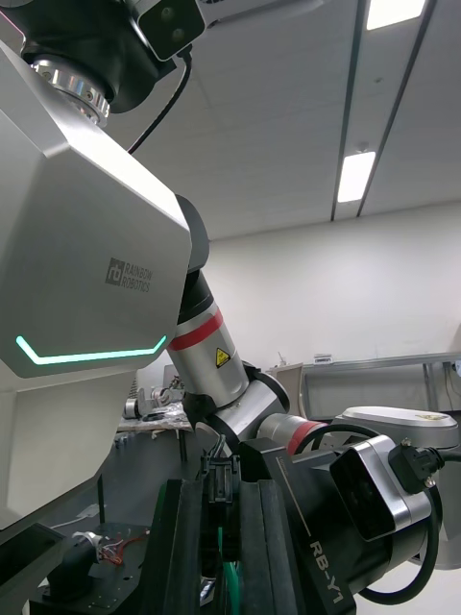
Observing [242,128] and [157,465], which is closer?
[242,128]

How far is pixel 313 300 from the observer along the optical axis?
5128 millimetres

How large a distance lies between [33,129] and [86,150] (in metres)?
0.03

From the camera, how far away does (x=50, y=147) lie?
17.2 cm

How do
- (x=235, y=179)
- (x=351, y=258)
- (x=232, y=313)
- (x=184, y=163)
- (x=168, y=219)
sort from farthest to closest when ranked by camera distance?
1. (x=232, y=313)
2. (x=351, y=258)
3. (x=235, y=179)
4. (x=184, y=163)
5. (x=168, y=219)

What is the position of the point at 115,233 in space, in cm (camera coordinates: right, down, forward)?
(-6.6, -4.5, 22.8)

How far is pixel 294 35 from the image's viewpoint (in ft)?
7.19

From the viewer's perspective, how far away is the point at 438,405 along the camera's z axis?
4383 mm

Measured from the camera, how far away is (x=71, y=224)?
192 mm

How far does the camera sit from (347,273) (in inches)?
198.31

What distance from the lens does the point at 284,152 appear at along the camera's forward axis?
11.377ft

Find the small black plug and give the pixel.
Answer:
[220, 485]

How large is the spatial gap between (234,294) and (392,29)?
3.73 m

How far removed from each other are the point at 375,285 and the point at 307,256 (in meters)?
0.98

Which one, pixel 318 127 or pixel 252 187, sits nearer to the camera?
pixel 318 127

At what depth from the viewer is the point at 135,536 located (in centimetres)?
207.4

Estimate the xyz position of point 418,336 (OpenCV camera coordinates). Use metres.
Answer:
(2.376, 0.348, 4.621)

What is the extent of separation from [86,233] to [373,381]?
4968 mm
